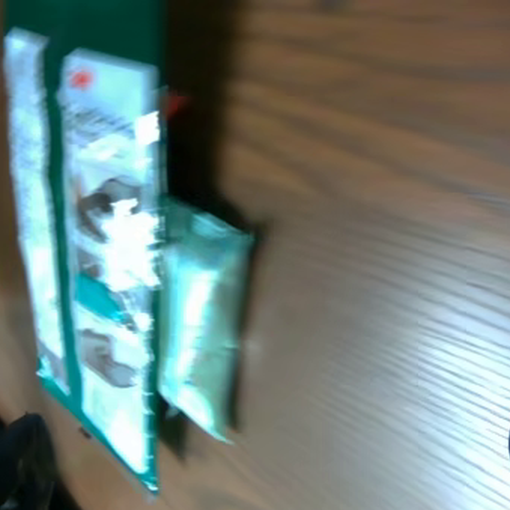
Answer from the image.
Would a 0.65 inches slot accommodate the package located at column 208, row 248 widthwise? Answer yes or no.
Answer: No.
Give me the depth of the package located at column 208, row 248. Use inches. Round it.
Answer: 9 inches.
